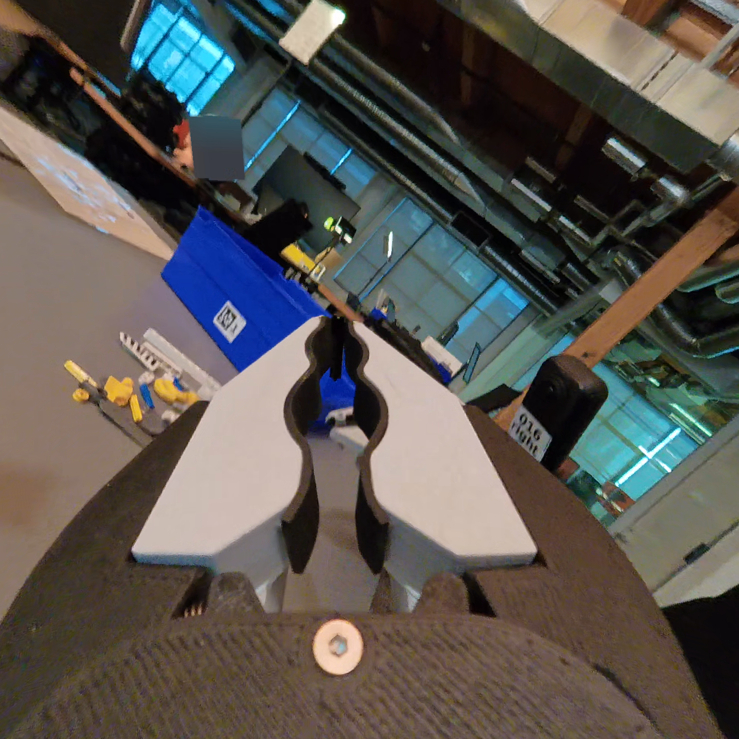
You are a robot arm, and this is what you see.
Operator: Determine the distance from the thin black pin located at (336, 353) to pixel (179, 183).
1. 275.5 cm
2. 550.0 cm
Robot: 1
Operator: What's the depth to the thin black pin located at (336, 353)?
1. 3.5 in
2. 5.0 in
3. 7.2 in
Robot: 2
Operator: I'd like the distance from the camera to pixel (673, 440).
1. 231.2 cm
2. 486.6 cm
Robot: 2
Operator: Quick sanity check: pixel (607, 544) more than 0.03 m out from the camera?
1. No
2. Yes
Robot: 2
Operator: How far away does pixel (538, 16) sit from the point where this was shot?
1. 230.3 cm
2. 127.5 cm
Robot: 1
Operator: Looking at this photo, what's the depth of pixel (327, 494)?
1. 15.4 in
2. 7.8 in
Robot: 1
